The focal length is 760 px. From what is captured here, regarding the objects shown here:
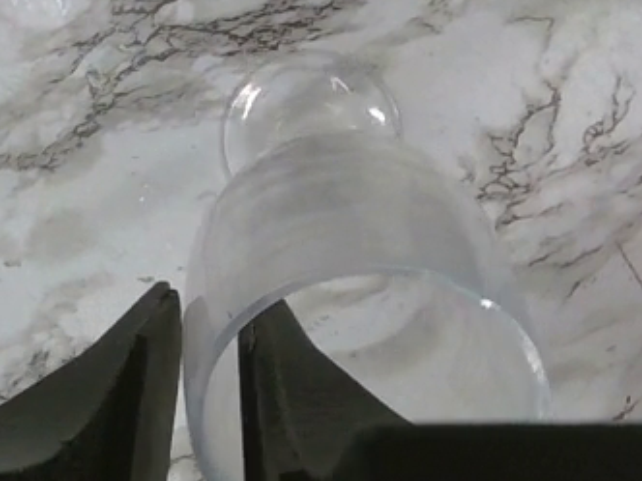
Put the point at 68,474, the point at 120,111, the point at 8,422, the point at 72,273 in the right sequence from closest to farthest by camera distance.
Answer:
the point at 68,474 < the point at 8,422 < the point at 120,111 < the point at 72,273

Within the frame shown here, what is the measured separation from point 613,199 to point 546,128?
4.3 centimetres

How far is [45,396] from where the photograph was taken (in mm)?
87

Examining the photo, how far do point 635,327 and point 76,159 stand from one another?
241 millimetres

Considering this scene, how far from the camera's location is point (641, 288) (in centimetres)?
32.9

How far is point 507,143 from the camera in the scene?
298mm

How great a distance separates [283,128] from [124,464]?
0.22 metres

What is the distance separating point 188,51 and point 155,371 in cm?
19.6

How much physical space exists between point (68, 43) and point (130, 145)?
4.4 centimetres

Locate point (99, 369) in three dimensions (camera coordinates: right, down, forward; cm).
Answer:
(-2.9, 1.7, 9.6)

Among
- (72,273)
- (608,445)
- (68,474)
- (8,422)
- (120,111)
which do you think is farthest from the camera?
(72,273)

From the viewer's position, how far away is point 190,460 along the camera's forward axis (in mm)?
339

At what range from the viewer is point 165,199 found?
0.29 m

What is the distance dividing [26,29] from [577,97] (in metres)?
0.21

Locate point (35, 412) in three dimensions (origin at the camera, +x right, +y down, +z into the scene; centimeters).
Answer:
(-3.2, 1.9, 8.2)

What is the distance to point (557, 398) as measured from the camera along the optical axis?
13.57 inches

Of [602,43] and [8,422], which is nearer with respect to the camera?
[8,422]

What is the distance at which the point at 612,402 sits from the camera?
348 mm

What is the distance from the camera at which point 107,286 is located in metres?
0.30

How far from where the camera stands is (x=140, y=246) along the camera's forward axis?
0.976 ft

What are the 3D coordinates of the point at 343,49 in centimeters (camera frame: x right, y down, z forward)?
(0.8, -7.0, 27.8)

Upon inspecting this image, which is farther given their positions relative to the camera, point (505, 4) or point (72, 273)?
point (72, 273)

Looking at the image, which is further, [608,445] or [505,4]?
[505,4]
